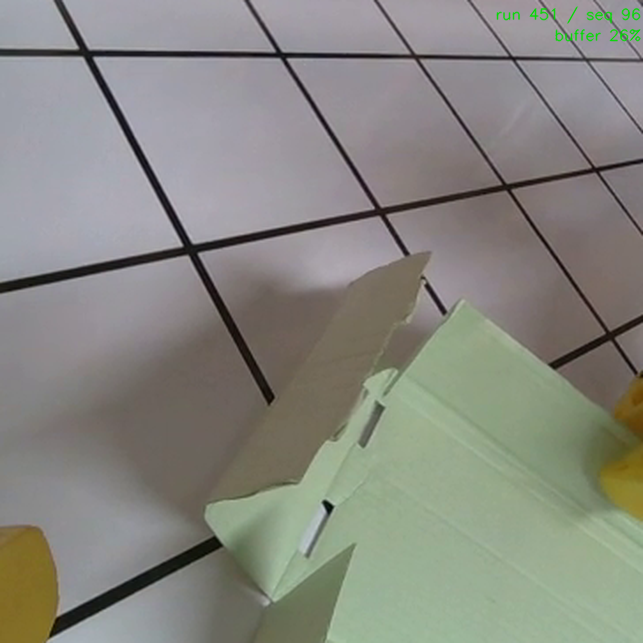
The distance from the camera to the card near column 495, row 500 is 27.2 centimetres.
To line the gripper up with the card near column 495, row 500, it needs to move 4.1 centimetres to the right.
